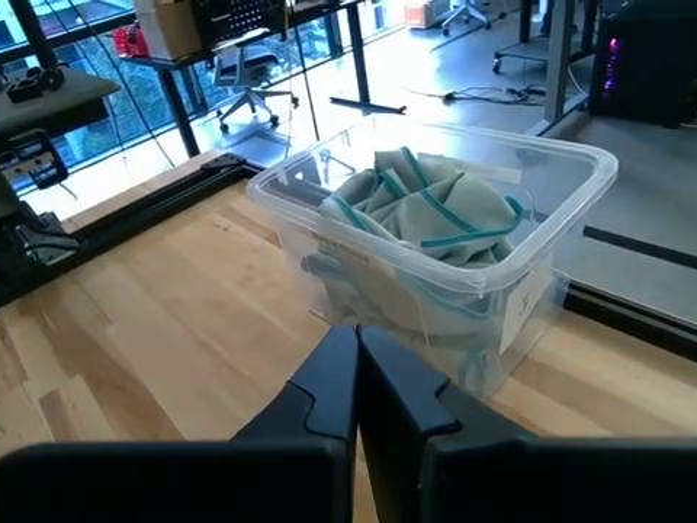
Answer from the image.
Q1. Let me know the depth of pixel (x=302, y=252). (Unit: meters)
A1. 0.430 m

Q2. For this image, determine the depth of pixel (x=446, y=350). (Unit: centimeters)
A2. 35.8 cm

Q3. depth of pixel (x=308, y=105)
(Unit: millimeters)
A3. 3600 mm

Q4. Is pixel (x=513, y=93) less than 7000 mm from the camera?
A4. yes

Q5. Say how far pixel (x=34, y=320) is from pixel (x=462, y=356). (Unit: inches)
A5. 20.4 in

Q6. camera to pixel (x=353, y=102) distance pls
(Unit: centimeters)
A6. 355.0 cm

